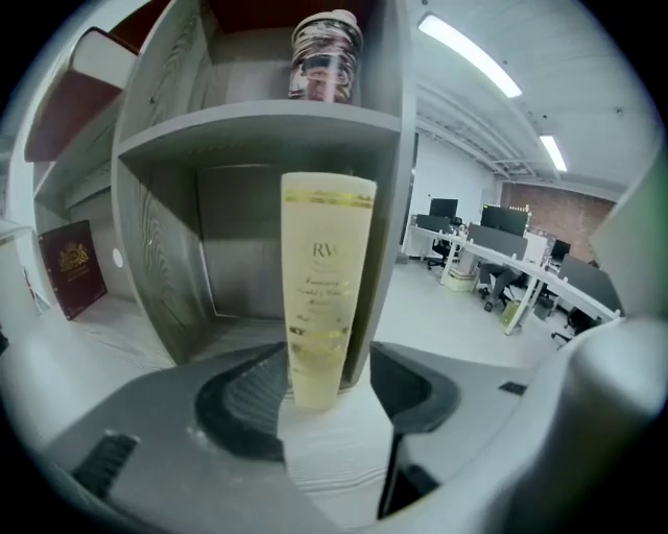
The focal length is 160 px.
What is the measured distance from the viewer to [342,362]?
0.128 meters

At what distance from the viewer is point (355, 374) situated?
6.93 inches

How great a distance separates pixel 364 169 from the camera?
15.0 cm

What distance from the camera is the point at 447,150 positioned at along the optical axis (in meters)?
2.578

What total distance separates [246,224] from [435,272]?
3.292 m

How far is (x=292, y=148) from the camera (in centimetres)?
13.6

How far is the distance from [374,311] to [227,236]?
245 mm

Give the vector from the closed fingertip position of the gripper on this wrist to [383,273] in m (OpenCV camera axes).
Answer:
(0.033, -0.048, 0.016)

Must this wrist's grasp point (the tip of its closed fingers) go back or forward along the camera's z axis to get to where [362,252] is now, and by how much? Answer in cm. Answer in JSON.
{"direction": "back", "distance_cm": 2.3}

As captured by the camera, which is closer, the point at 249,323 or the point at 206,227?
the point at 206,227

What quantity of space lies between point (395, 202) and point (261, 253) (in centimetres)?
21.8

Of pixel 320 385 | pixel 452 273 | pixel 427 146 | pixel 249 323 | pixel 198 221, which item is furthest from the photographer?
pixel 427 146

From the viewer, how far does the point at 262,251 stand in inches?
9.67

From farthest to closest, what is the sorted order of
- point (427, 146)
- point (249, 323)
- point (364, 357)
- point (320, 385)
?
point (427, 146)
point (249, 323)
point (364, 357)
point (320, 385)

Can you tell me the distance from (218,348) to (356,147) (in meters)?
0.321

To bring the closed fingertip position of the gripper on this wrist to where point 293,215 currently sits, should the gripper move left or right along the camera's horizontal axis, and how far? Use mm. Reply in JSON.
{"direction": "left", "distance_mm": 27}

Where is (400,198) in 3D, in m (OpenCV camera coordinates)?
(0.048, -0.050, 0.104)

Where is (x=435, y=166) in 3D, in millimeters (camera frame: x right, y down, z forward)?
(2207, -2185, 2719)

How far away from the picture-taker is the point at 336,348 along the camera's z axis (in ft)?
0.353

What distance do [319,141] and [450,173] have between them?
4258 mm

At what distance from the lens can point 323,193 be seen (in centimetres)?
6.9

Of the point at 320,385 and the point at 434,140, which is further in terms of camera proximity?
the point at 434,140

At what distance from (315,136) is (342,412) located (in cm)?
28.0

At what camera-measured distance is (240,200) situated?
210 millimetres

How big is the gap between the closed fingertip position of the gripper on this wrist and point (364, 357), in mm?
80

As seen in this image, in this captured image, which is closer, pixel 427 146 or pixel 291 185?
pixel 291 185

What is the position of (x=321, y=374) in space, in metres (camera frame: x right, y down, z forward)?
(-0.010, 0.089, 0.115)
